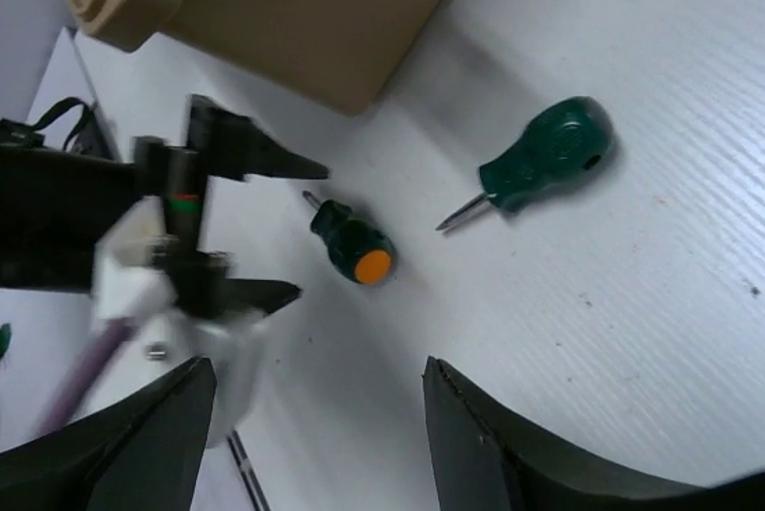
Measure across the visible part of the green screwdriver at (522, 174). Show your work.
Real size ~ 9.8 cm
Opposite edges: (447, 230), (604, 113)
Apparent size = sqrt((604 - 447)**2 + (230 - 113)**2) = 196 px
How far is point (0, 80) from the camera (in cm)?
75.4
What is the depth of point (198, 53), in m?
0.498
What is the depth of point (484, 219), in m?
0.287
